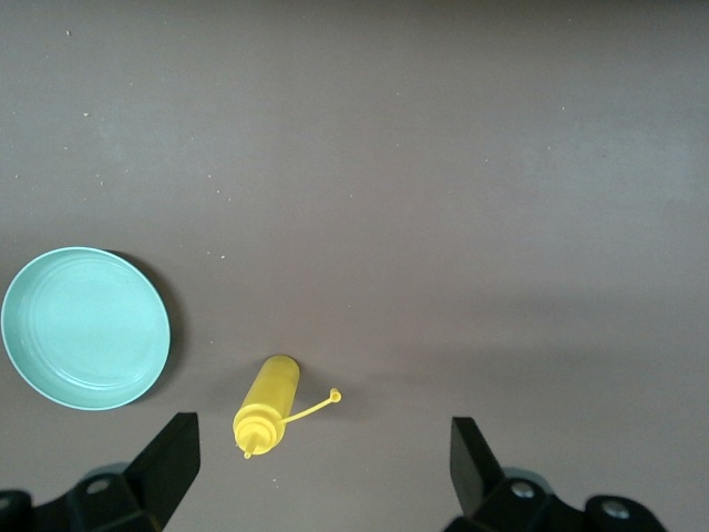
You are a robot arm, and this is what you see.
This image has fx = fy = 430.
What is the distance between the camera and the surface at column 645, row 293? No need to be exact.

around 51 centimetres

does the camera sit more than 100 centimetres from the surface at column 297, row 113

no

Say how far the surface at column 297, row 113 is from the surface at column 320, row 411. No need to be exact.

around 36 centimetres

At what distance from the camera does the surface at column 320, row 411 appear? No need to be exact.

around 54 centimetres

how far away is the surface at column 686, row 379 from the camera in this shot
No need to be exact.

around 53 centimetres

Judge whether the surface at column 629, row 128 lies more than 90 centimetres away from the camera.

no

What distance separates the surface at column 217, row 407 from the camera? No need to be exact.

around 54 centimetres

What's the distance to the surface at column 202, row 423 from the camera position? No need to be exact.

around 54 centimetres

